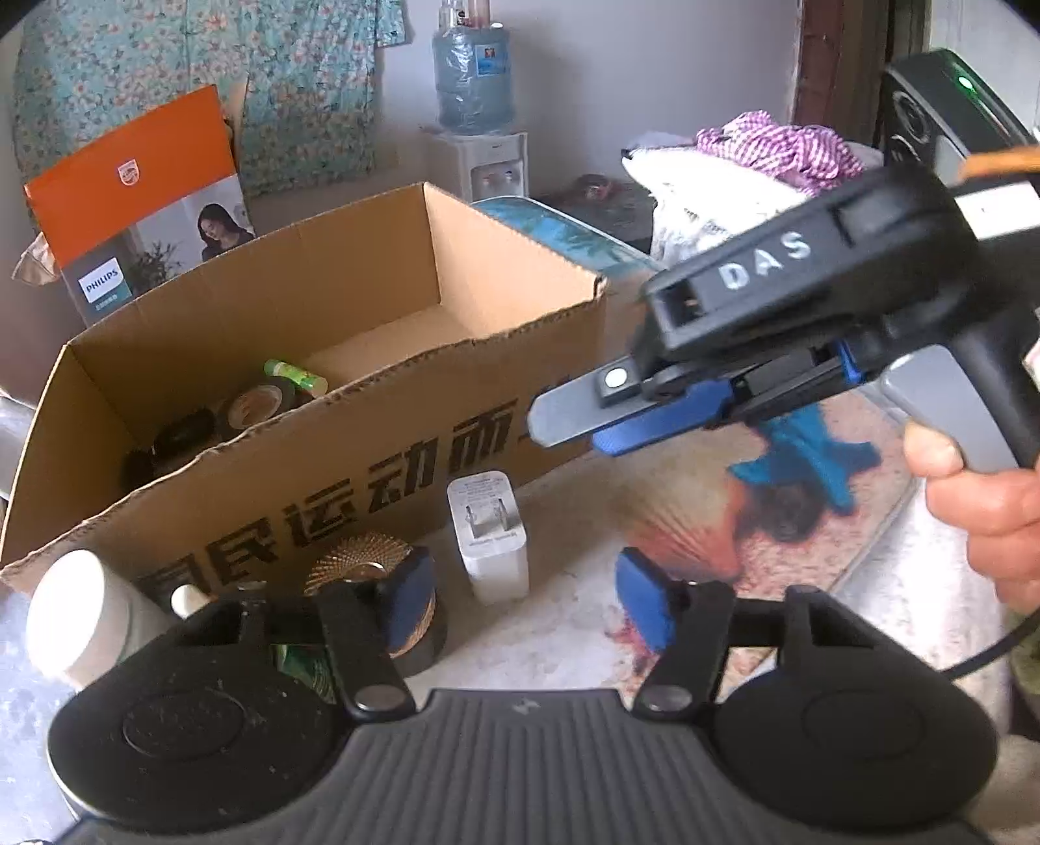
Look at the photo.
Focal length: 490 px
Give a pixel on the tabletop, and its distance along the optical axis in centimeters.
column 748, row 520, 25.6 cm

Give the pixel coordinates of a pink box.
The camera can't see the pink box from here.

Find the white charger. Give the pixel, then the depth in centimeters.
column 489, row 540, 20.1 cm

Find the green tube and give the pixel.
column 296, row 377

